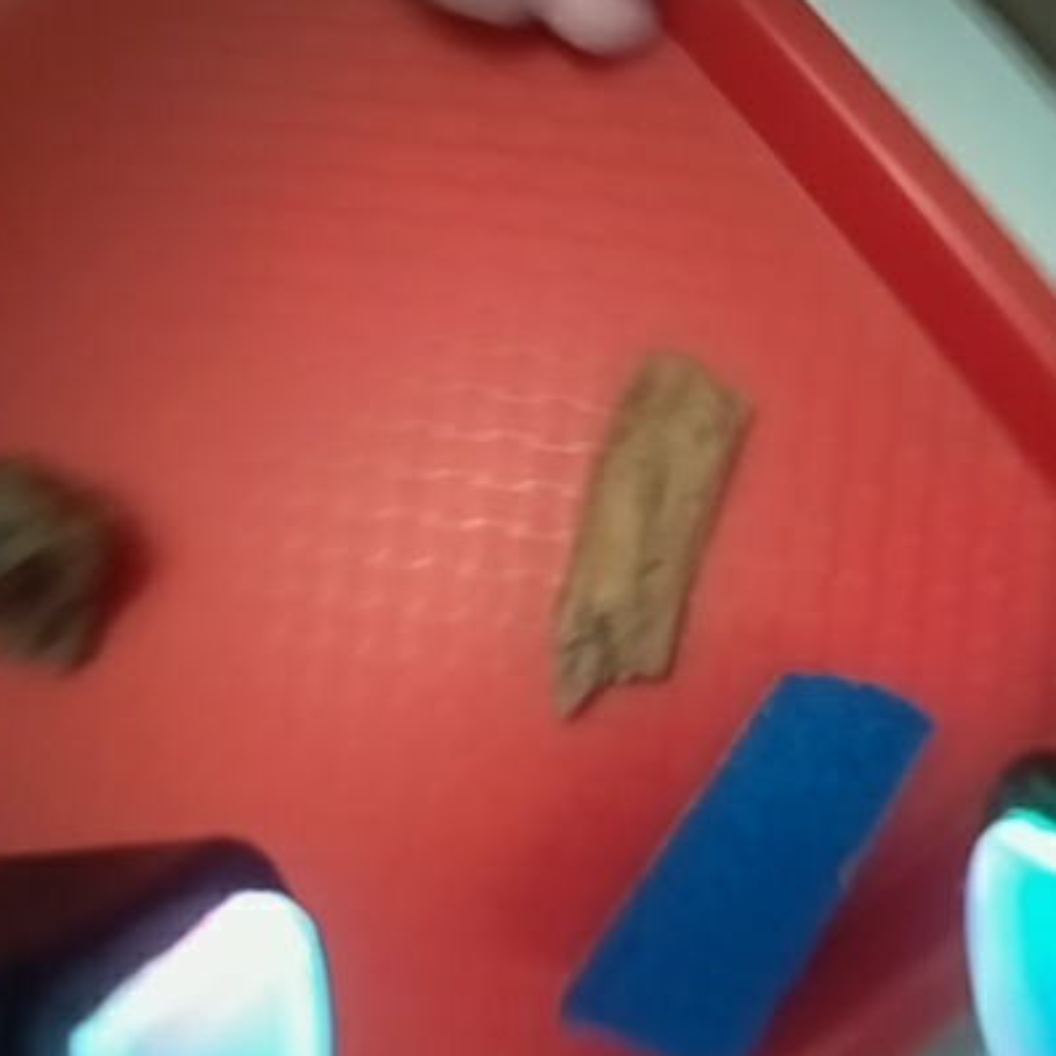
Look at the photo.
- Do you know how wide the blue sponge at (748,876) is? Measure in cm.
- Approximately 2.8 centimeters.
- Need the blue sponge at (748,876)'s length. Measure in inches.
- 2.7 inches, roughly.
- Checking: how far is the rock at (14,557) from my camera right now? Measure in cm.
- Looks like 13.5 centimeters.
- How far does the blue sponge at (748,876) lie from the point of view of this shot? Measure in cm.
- Maybe 13.9 centimeters.
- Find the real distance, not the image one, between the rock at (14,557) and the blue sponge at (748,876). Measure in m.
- The distance is about 0.128 meters.
